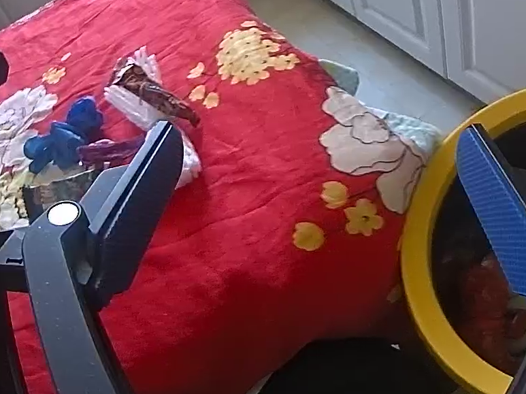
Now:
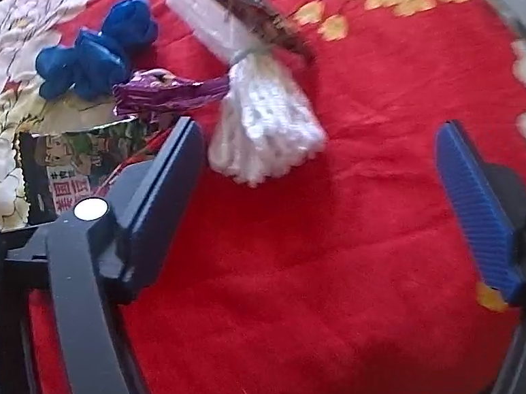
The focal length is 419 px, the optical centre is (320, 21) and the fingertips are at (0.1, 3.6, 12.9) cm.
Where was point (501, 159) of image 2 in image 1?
[304, 161]
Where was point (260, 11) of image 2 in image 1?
[160, 95]
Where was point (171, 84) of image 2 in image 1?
[111, 144]
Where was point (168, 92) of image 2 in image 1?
[109, 147]
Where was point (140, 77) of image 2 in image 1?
[94, 144]
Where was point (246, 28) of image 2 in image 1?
[153, 107]
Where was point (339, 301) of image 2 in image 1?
[211, 251]
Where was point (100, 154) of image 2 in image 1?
[75, 194]
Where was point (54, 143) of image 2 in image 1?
[45, 189]
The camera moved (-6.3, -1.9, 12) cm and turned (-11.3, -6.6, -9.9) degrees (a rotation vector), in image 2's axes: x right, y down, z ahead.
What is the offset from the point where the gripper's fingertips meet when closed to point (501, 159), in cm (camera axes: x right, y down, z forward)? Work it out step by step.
Same point in image 1: (304, 161)
Lens distortion: too large to triangulate
Depth by eye ≈ 15.1 cm
Right of the camera ≈ 7.3 cm
Down from the camera ≈ 5.6 cm
From the fingertips = (right, down, depth) - fingertips = (7.3, 5.6, 15.1) - (0.1, 3.6, 12.9) = (7.2, 2.0, 2.2) cm
If I closed now, would that point be between the fingertips? no
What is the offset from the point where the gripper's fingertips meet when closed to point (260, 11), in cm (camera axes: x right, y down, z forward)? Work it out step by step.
Same point in image 1: (160, 95)
Lens distortion: too large to triangulate
Depth by eye ≈ 20.5 cm
Right of the camera = (x - centre x) × depth / focal length = (260 - 320) × 20.5 / 419 = -2.9 cm
Down from the camera = (y - centre y) × depth / focal length = (11 - 21) × 20.5 / 419 = -0.5 cm
From the fingertips = (right, down, depth) - fingertips = (-2.9, -0.5, 20.5) - (0.1, 3.6, 12.9) = (-3.0, -4.1, 7.6) cm
If I closed now, would that point be between the fingertips? no
